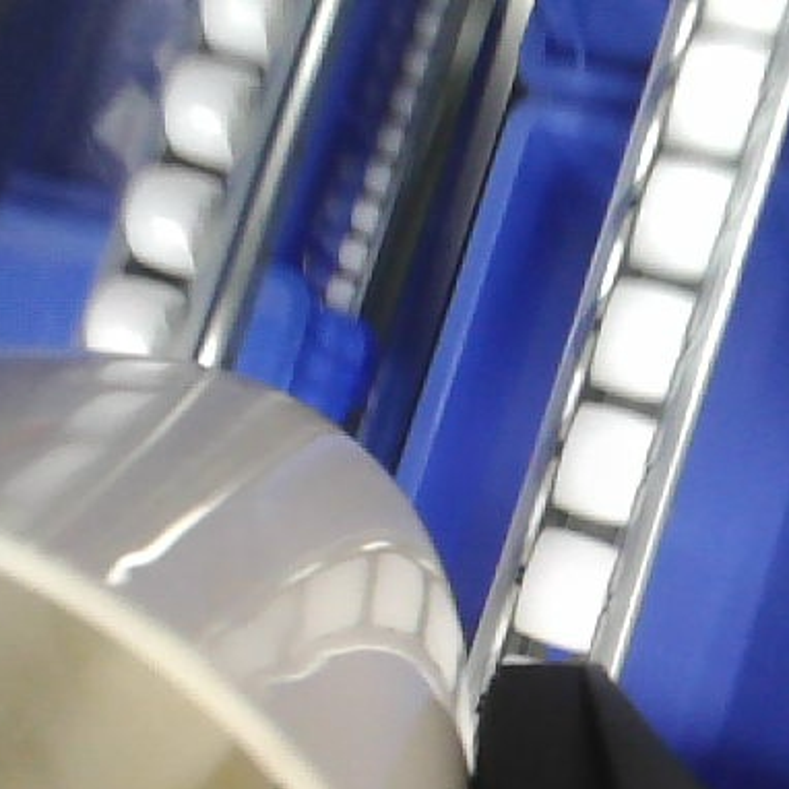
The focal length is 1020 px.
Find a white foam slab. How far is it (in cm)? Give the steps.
Location: (608, 449)
Endpoints: (589, 520), (617, 408)
Size in pixels = sqrt((617 - 589)**2 + (520 - 408)**2) = 115 px
Real size ~ 3.2 cm
Distance from the camera = focal length * real size / size in pixels = 1020 * 3.2 / 115 = 28.4 cm
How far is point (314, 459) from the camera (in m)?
0.115
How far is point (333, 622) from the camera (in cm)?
9.2
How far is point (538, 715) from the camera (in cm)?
10.0
